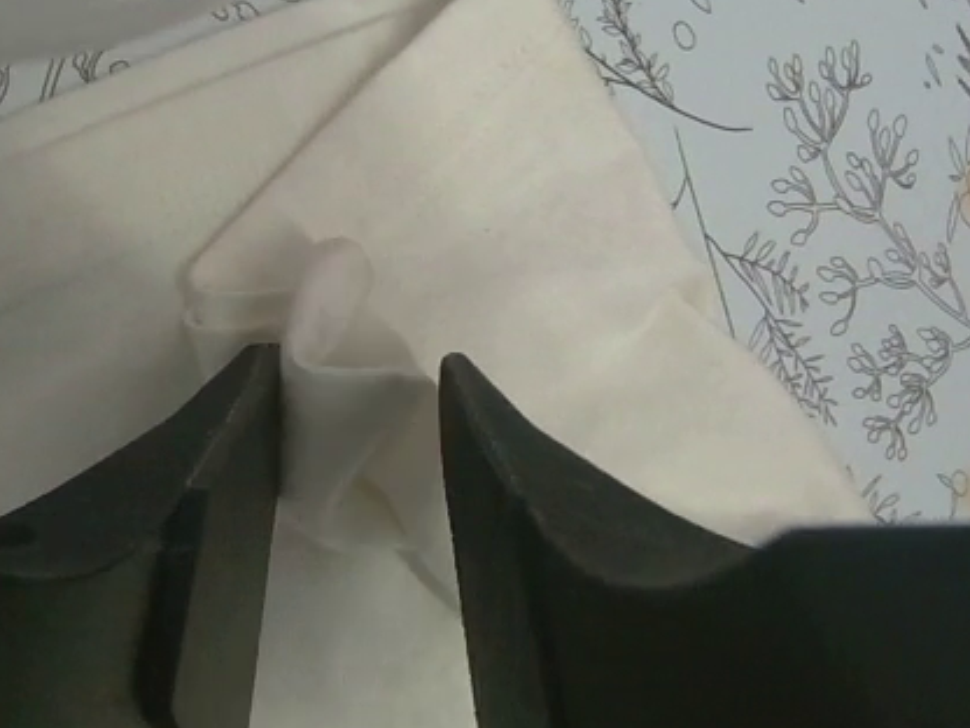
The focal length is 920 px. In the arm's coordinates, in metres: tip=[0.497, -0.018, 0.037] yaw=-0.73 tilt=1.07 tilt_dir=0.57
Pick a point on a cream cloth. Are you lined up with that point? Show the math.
Cream cloth: at (388, 173)
Spot straight below the gripper: (353, 373)
Error right in the image ≈ 0.011 m
Error up in the image ≈ 0.037 m
Image right, in the arm's axes = (cos(yaw), sin(yaw)) = (cos(-0.73), sin(-0.73)) = (0.745, -0.667)
Image up, in the arm's axes = (-sin(yaw), cos(yaw)) = (0.667, 0.745)
Move = error right * image right + error up * image up = 0.011 * (0.745, -0.667) + 0.037 * (0.667, 0.745) = (0.033, 0.020) m
New position = tip + move = (0.497, -0.018) + (0.033, 0.020) = (0.530, 0.002) m
Distance to move = sqrt(0.033^2 + 0.020^2) = 0.039 m
Lined up (within 0.02 m)? 0.039 >= 0.02, so no
